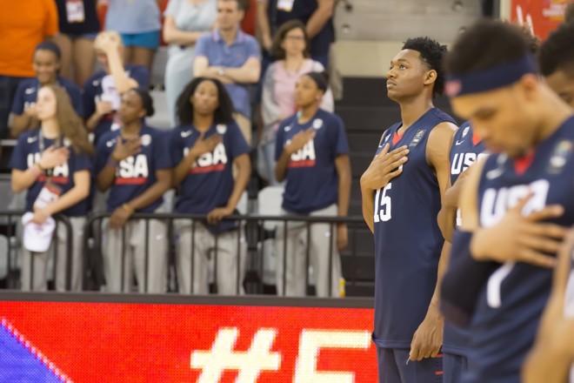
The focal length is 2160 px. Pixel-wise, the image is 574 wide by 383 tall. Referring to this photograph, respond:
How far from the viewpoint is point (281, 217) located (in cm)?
1669

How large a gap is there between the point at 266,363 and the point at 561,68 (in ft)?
25.6

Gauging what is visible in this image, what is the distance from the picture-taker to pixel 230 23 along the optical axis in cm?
1962

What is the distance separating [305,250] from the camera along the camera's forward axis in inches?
675

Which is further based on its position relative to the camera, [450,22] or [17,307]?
[450,22]

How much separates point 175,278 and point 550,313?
12.6 metres

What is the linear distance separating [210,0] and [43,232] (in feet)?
14.8

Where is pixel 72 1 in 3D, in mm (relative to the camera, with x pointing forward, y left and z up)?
(21344, 2116, 1876)

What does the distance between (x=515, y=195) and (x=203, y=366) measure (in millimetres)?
8462

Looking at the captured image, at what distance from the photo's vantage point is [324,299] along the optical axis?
14.7 metres

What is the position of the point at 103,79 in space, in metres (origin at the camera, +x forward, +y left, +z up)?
(19.70, 1.68, 1.02)

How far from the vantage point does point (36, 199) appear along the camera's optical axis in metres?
17.5

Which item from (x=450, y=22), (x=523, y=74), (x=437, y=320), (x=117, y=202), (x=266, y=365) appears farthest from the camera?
(x=450, y=22)

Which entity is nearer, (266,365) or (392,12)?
(266,365)

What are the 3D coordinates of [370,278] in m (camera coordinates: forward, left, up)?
(18.50, -0.71, -0.74)

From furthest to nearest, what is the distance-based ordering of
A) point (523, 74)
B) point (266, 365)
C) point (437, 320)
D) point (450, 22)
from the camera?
point (450, 22) → point (266, 365) → point (437, 320) → point (523, 74)

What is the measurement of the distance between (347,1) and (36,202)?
30.4 ft

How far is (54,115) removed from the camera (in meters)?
17.9

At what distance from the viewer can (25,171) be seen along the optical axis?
698 inches

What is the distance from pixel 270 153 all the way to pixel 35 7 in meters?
2.73

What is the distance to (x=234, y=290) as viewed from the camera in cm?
1731

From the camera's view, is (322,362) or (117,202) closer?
(322,362)

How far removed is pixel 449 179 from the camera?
33.2 feet
